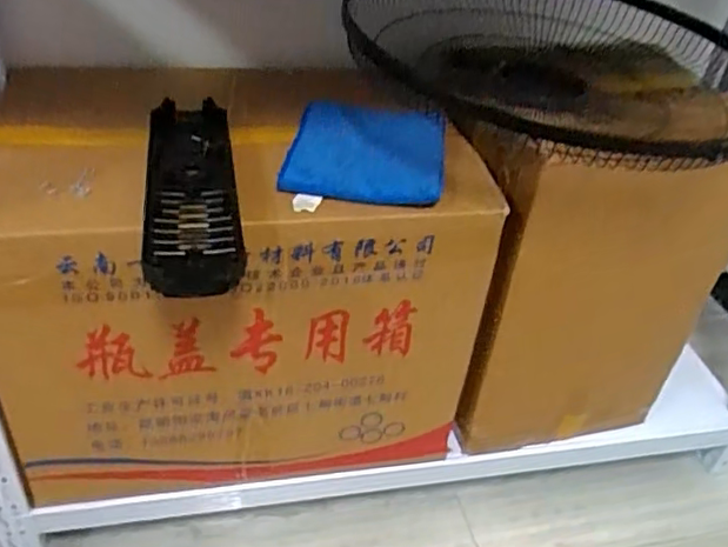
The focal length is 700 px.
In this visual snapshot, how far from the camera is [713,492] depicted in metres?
1.24

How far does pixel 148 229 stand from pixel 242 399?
10.75 inches

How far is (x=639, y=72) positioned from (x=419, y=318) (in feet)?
1.40

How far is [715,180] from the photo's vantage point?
781 mm

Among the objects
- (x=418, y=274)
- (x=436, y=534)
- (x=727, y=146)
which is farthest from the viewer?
(x=436, y=534)

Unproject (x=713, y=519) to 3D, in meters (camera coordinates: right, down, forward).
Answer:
(0.585, 0.411, 1.202)

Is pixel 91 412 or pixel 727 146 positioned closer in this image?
pixel 727 146

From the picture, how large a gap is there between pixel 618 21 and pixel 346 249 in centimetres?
54.4

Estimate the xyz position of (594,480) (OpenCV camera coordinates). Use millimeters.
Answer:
(393, 353, 1218)

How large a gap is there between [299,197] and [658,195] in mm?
398

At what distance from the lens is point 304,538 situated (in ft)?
3.60

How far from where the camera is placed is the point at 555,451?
111.6 centimetres

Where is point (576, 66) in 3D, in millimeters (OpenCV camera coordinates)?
(304, -296, 996)

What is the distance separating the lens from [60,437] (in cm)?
86.0

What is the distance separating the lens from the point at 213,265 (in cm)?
62.9

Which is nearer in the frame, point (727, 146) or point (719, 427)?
point (727, 146)

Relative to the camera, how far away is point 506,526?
1148 mm

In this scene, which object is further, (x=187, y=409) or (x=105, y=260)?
(x=187, y=409)

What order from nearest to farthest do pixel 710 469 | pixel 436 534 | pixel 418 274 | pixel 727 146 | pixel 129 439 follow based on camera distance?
pixel 727 146 < pixel 418 274 < pixel 129 439 < pixel 436 534 < pixel 710 469

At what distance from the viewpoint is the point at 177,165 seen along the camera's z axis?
2.582 feet

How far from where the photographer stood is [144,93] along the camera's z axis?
100.4 centimetres

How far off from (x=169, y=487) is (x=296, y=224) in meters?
0.47

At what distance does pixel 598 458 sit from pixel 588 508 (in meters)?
0.11
